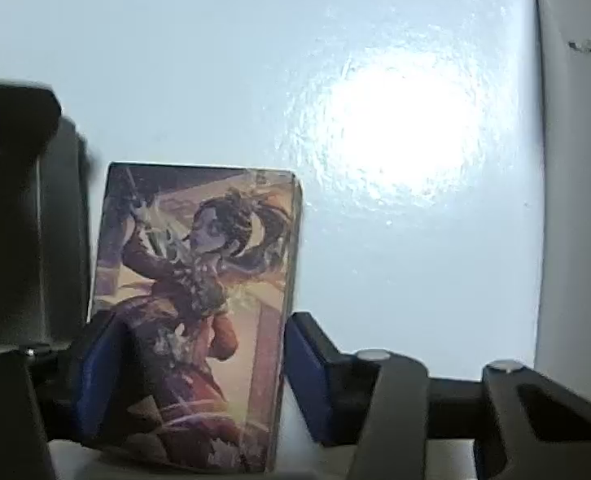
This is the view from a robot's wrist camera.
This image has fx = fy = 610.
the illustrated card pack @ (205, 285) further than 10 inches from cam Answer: no
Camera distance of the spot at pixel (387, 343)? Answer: 18.6 centimeters
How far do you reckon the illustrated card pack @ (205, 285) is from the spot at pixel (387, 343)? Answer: 6.6 centimeters
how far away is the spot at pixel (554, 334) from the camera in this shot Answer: 16.6 centimeters
